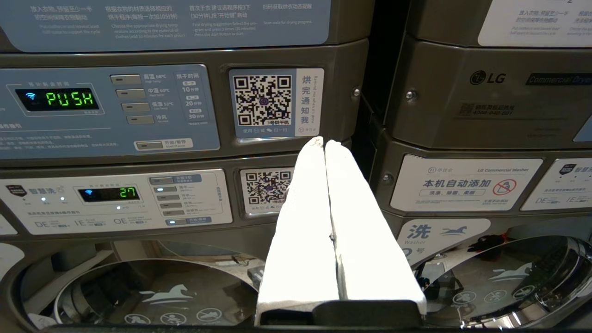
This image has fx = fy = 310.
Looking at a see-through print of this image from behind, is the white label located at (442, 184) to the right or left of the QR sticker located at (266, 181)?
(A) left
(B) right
(A) left
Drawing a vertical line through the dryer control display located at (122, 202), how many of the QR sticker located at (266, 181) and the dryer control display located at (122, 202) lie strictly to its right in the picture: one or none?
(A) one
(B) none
(A) one
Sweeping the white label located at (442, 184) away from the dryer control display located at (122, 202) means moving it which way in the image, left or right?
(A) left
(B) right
(B) right
